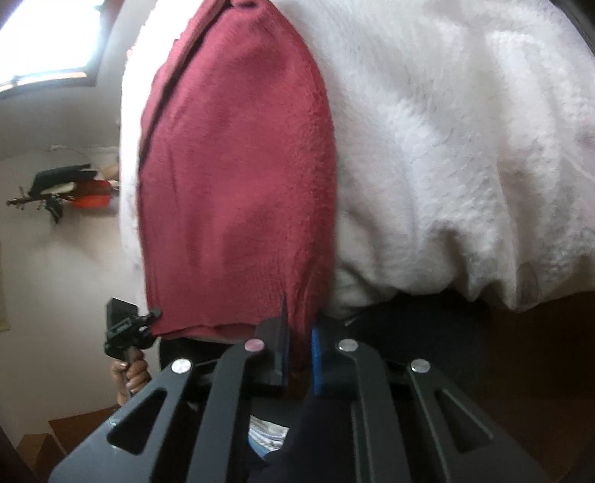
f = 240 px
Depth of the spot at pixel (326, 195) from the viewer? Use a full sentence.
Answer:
The camera sees the spot at pixel (326, 195) at a depth of 11.8 cm.
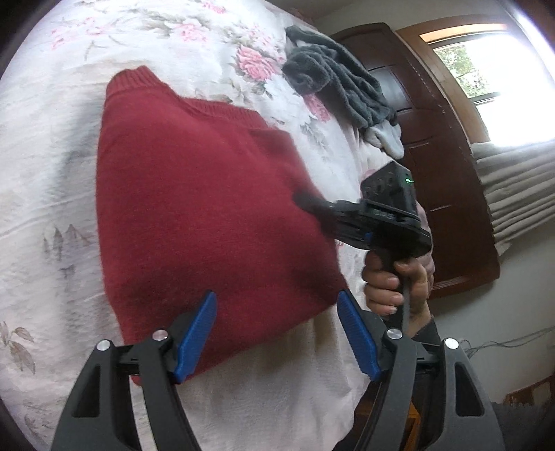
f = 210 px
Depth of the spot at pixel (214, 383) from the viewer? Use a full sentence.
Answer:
The camera sees the spot at pixel (214, 383) at a depth of 16.4 cm.
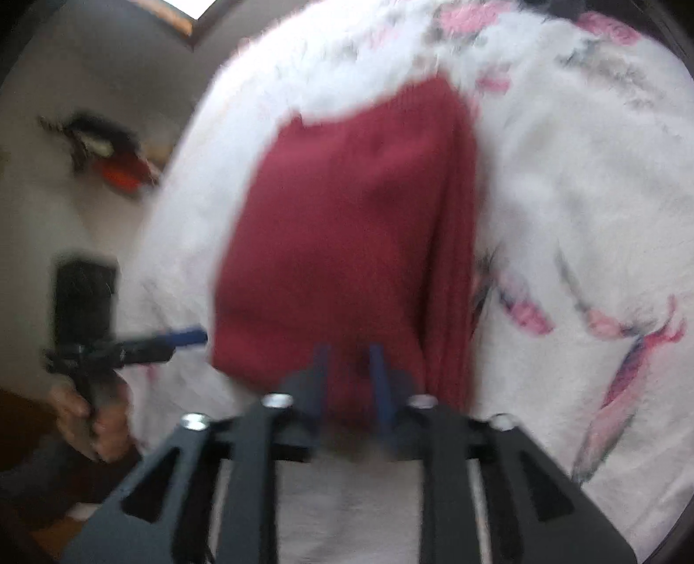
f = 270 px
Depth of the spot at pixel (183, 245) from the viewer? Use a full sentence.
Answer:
The camera sees the spot at pixel (183, 245) at a depth of 44.0 cm.
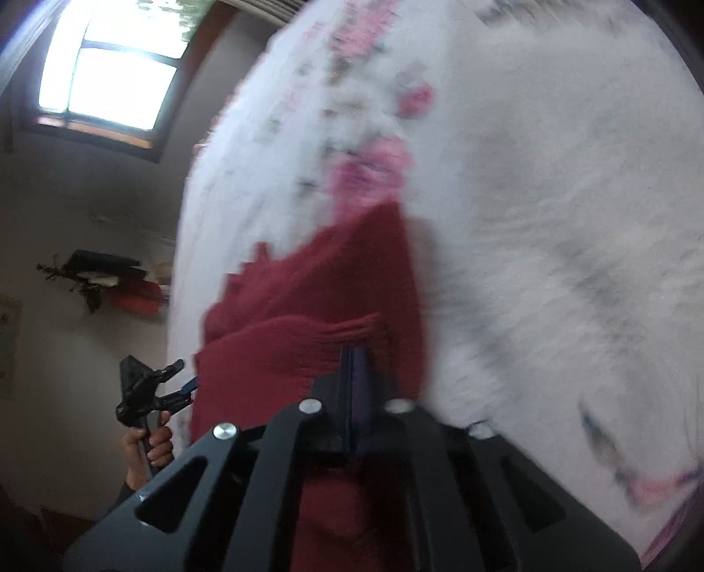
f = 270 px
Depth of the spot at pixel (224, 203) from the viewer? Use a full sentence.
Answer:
The camera sees the spot at pixel (224, 203) at a depth of 53.9 cm.
